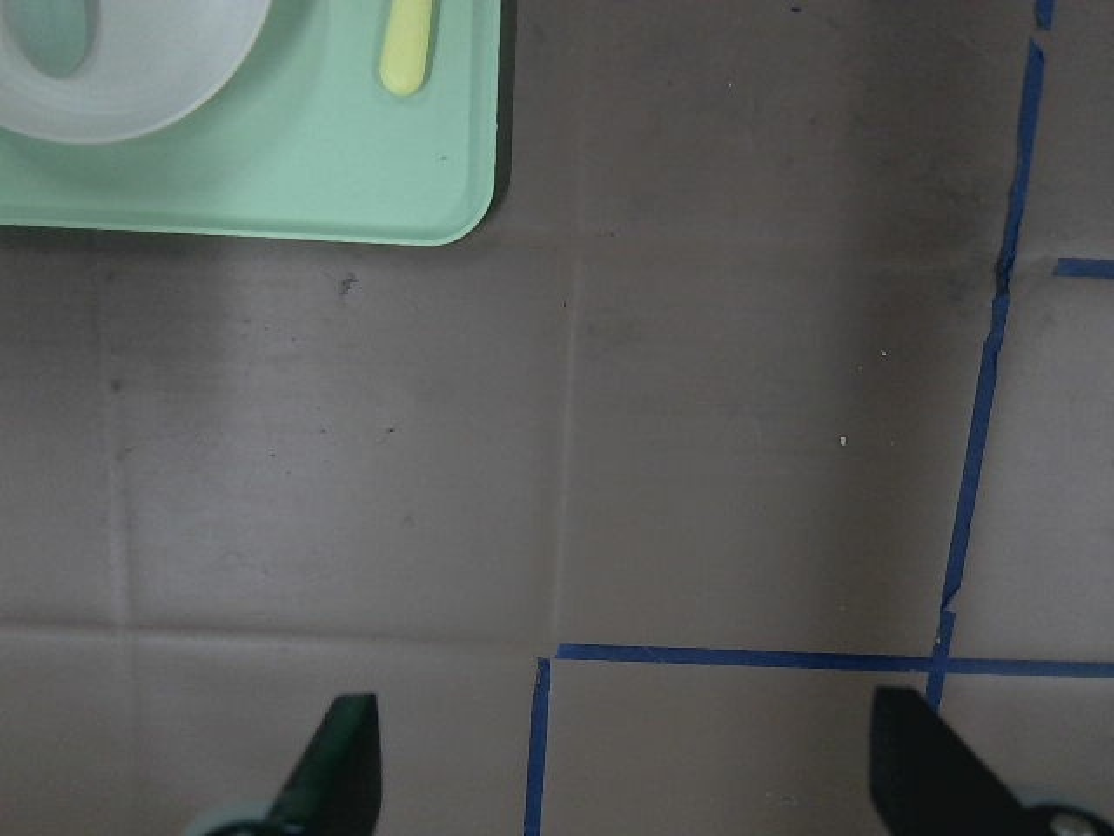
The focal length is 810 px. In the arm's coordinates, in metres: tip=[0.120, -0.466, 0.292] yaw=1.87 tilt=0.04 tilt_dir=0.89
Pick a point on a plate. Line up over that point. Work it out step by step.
Plate: at (161, 56)
Going straight down, the gripper lands at: (571, 446)
Gap right in the image ≈ -0.202 m
Gap up in the image ≈ 0.207 m
Image right, in the arm's axes = (cos(yaw), sin(yaw)) = (cos(1.87), sin(1.87)) = (-0.295, 0.956)
Image up, in the arm's axes = (-sin(yaw), cos(yaw)) = (-0.956, -0.295)
Move = gap right × image right + gap up × image up = -0.202 × (-0.295, 0.956) + 0.207 × (-0.956, -0.295) = (-0.138, -0.254) m
Target = tip + move = (0.120, -0.466) + (-0.138, -0.254) = (-0.018, -0.720) m
Distance to move = √((-0.138)² + (-0.254)²) = 0.289 m
Lined up before the move (within 0.02 m)? 0.289 ≥ 0.02, so no
